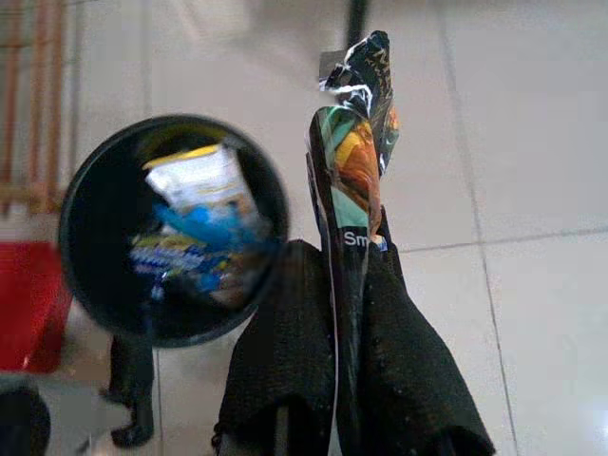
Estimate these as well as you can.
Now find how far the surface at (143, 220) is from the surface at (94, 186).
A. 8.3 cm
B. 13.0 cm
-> A
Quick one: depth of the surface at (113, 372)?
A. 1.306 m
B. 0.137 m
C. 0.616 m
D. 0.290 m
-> C
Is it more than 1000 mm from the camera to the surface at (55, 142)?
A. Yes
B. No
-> B
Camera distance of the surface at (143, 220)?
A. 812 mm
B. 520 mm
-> B
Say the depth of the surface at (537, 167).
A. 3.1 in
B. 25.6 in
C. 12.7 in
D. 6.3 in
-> B
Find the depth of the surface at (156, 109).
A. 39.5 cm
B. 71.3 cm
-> B
